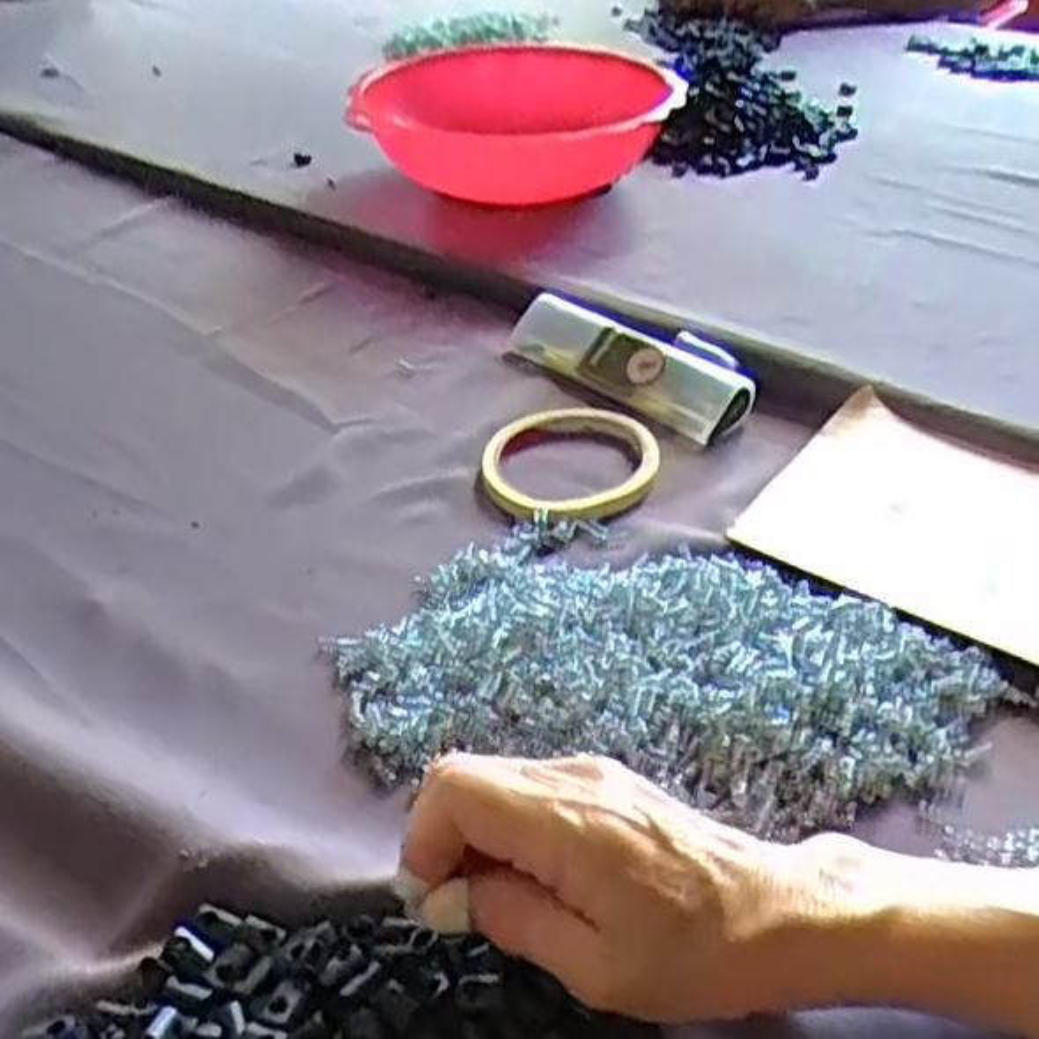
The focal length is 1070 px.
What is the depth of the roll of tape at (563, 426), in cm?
55.2
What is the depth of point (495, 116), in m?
0.788
